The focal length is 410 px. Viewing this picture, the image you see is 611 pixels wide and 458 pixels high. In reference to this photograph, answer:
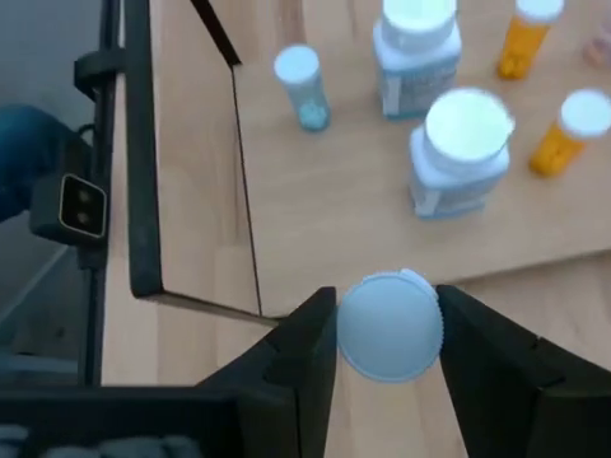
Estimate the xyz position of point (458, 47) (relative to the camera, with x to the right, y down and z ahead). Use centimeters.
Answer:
(8.8, -10.4, 22.8)

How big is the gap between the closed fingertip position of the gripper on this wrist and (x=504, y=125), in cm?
12.5

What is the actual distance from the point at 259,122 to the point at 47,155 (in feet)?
1.801

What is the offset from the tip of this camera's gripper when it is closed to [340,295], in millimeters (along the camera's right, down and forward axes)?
(2, 23, 154)

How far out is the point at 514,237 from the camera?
0.249 m

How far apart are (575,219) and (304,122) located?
19.0 centimetres

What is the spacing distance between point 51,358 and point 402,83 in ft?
4.164

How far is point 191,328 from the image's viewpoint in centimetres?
32.2

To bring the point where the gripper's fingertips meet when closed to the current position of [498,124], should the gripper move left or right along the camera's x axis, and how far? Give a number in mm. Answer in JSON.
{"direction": "right", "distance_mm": 69}

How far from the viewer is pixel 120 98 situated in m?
0.400

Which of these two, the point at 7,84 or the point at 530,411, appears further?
the point at 7,84

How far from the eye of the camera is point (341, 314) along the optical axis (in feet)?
0.328

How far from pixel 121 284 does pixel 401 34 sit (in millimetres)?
279

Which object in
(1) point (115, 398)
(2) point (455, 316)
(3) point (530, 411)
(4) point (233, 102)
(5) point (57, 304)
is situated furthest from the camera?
(5) point (57, 304)

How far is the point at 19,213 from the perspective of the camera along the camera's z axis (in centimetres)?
75.3

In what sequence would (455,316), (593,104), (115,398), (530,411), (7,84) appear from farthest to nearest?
(7,84) → (593,104) → (455,316) → (530,411) → (115,398)

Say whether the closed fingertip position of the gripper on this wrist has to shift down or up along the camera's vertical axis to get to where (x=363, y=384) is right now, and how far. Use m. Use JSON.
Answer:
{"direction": "down", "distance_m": 0.090}

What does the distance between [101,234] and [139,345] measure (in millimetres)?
95

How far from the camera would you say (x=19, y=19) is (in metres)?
1.735

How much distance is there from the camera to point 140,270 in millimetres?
143

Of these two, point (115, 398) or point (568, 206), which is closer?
point (115, 398)

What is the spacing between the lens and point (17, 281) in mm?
1370

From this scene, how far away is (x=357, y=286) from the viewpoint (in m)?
0.101

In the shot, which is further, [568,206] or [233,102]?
[233,102]

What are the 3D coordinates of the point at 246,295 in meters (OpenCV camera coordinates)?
(-0.044, 0.051, 0.320)

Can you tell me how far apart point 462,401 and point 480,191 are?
164mm

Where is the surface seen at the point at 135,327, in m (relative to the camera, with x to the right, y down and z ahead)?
(-0.131, 0.077, 0.331)
